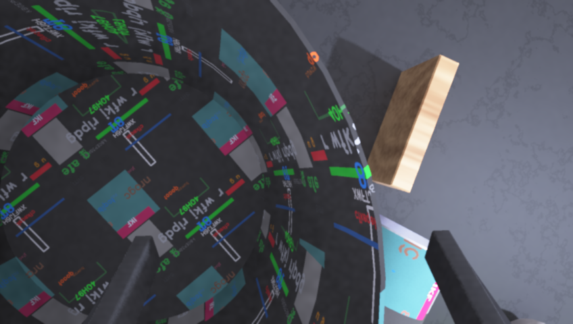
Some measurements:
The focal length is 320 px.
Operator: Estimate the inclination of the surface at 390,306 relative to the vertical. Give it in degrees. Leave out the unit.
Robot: 88
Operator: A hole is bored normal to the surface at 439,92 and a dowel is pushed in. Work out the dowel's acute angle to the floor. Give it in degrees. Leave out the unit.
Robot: 90
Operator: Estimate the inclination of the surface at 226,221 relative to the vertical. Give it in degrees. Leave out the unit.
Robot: 90
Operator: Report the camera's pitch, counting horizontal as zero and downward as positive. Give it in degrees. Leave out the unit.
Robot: 82
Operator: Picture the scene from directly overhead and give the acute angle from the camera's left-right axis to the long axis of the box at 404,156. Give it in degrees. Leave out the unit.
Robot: 69
